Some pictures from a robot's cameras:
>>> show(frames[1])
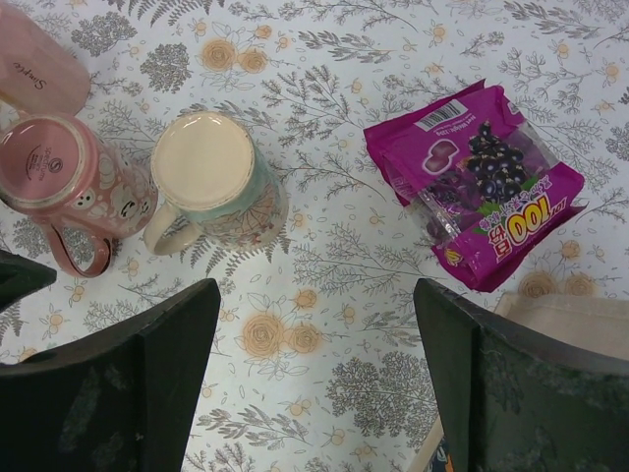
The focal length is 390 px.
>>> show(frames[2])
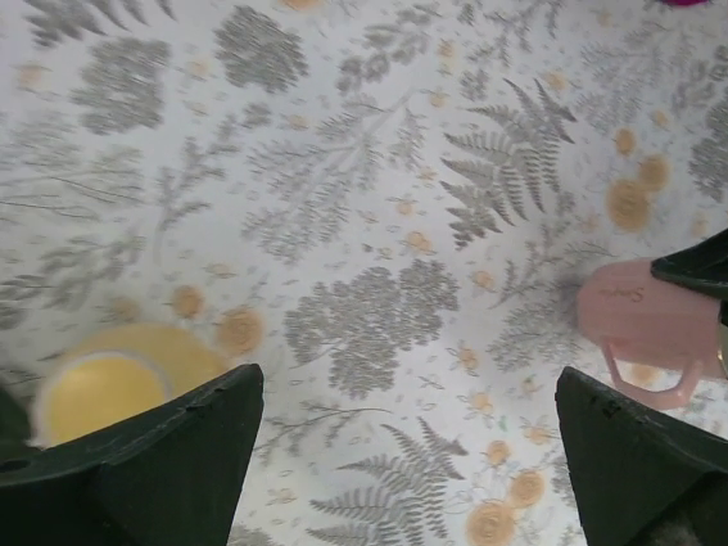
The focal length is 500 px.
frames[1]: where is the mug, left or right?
Left.

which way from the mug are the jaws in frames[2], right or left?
Left.

